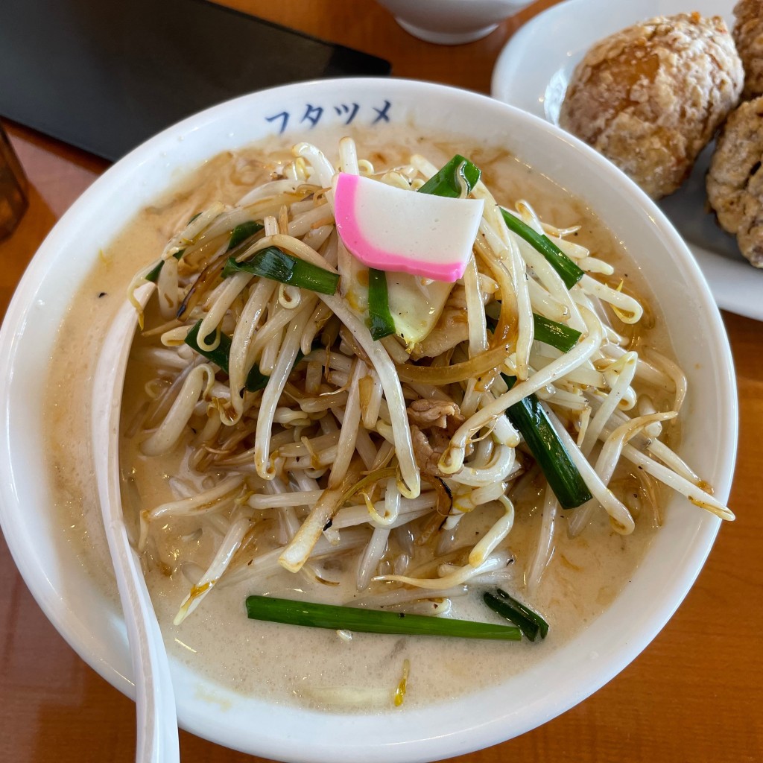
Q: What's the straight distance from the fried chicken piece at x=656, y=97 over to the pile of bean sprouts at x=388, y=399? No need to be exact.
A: roughly 154 millimeters
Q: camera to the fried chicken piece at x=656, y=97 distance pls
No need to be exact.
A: roughly 281 millimeters
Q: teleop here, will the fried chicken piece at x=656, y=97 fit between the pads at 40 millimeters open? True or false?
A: false
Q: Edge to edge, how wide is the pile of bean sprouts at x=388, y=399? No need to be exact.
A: roughly 141 millimeters
